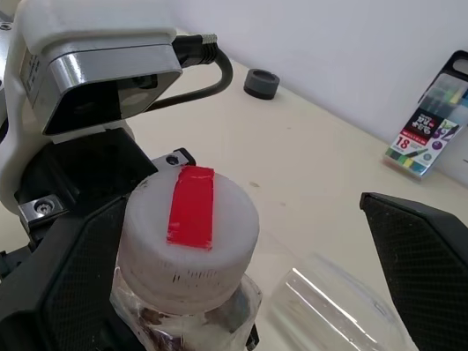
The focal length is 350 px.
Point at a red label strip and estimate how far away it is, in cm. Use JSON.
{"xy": [190, 223], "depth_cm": 9.7}
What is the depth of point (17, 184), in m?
0.154
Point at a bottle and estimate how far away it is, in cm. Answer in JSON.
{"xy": [186, 298], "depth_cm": 9.8}
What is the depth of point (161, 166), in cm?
16.4
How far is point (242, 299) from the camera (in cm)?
12.2
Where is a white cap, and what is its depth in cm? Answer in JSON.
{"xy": [178, 279], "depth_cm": 9.3}
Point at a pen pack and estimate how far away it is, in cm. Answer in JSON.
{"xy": [460, 91], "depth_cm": 52.6}
